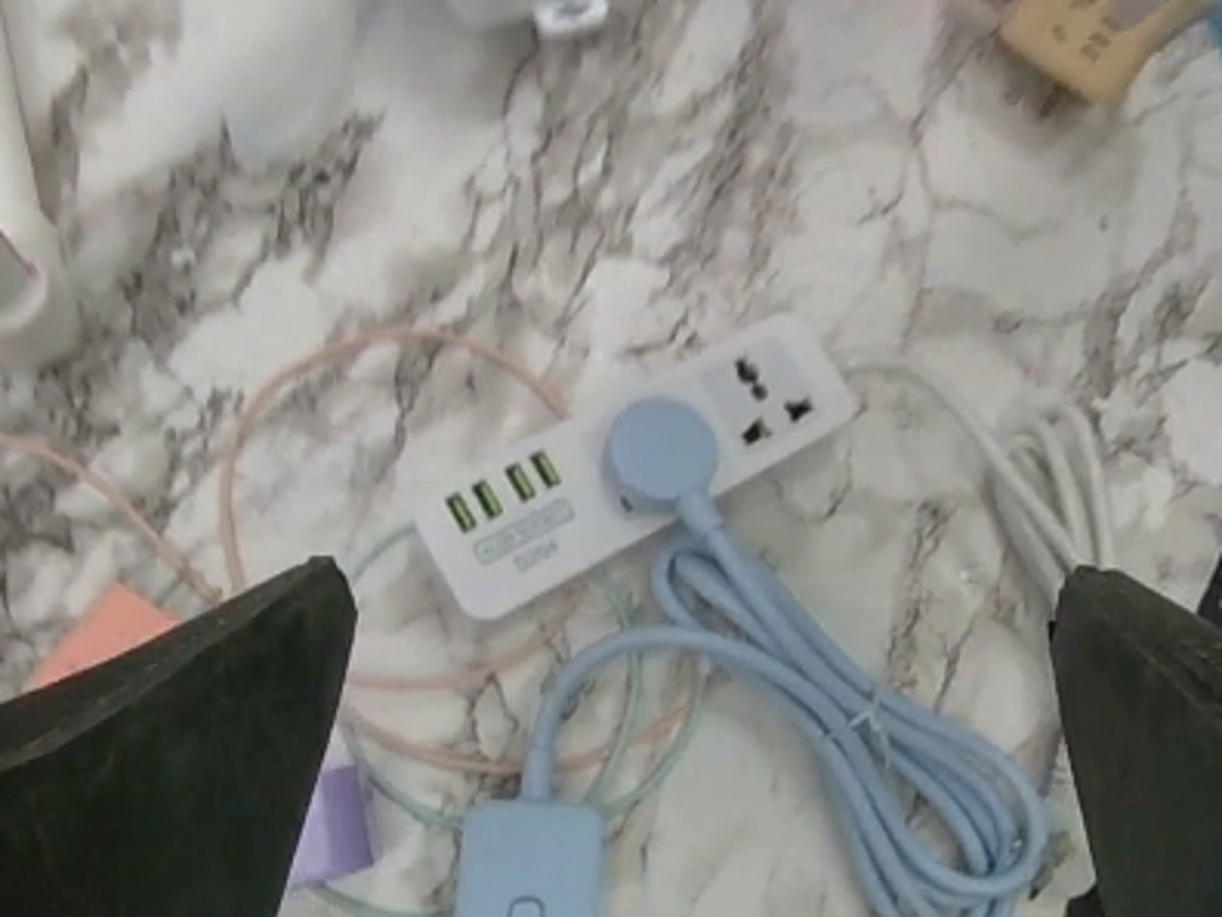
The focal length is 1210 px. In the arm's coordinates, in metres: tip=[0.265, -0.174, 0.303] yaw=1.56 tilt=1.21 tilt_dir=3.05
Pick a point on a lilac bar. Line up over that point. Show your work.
Lilac bar: at (334, 844)
Where the gripper would land: (574, 767)
Error right in the image ≈ -0.070 m
Error up in the image ≈ -0.026 m
Image right, in the arm's axes = (cos(yaw), sin(yaw)) = (cos(1.56), sin(1.56)) = (0.011, 1.000)
Image up, in the arm's axes = (-sin(yaw), cos(yaw)) = (-1.000, 0.011)
Move = error right * image right + error up * image up = -0.070 * (0.011, 1.000) + (-0.026) * (-1.000, 0.011) = (0.025, -0.070) m
Goal = tip + move = (0.265, -0.174) + (0.025, -0.070) = (0.290, -0.244) m
Distance to move = sqrt(0.025^2 + (-0.070)^2) = 0.074 m
Lined up before the move (within 0.02 m)? 0.074 >= 0.02, so no
